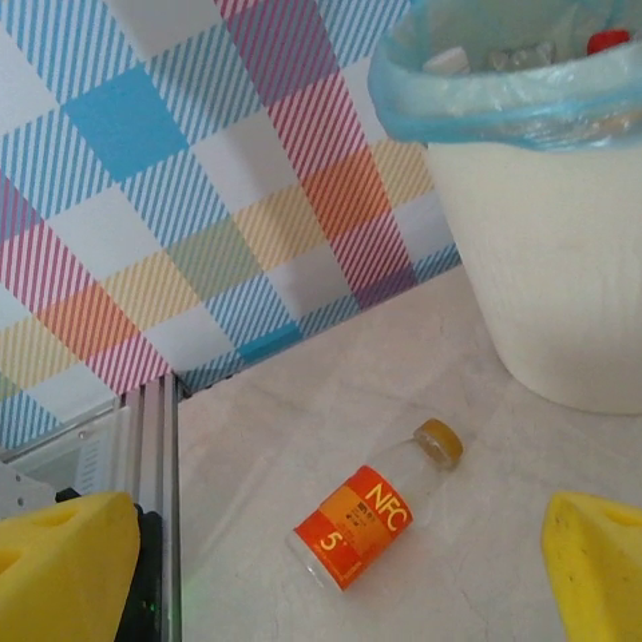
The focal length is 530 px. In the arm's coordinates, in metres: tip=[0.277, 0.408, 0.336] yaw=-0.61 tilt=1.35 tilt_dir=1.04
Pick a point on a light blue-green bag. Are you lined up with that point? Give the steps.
Light blue-green bag: pixel (538, 100)
Where the gripper would land, going straight down: below the image
Gap right in the image ~ 0.094 m
Gap up in the image ~ 0.209 m
Image right, in the arm's axes = (cos(yaw), sin(yaw)) = (cos(-0.61), sin(-0.61)) = (0.820, -0.573)
Image up, in the arm's axes = (-sin(yaw), cos(yaw)) = (0.573, 0.820)
Move = gap right * image right + gap up * image up = 0.094 * (0.820, -0.573) + 0.209 * (0.573, 0.820) = (0.197, 0.118) m
Target = tip + move = (0.277, 0.408) + (0.197, 0.118) = (0.474, 0.526) m
Distance to move = sqrt(0.197**2 + 0.118**2) = 0.230 m
Lined up (within 0.02 m)? 0.230 >= 0.02, so no
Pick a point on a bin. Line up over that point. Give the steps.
Bin: pixel (606, 266)
Where the gripper would land, going straight down: below the image
Gap right in the image ~ 0.122 m
Gap up in the image ~ 0.211 m
Image right, in the arm's axes = (cos(yaw), sin(yaw)) = (cos(-0.61), sin(-0.61)) = (0.820, -0.573)
Image up, in the arm's axes = (-sin(yaw), cos(yaw)) = (0.573, 0.820)
Move = gap right * image right + gap up * image up = 0.122 * (0.820, -0.573) + 0.211 * (0.573, 0.820) = (0.221, 0.103) m
Target = tip + move = (0.277, 0.408) + (0.221, 0.103) = (0.498, 0.511) m
Distance to move = sqrt(0.221**2 + 0.103**2) = 0.244 m
Lined up to begin with (within 0.02 m)? 0.244 >= 0.02, so no
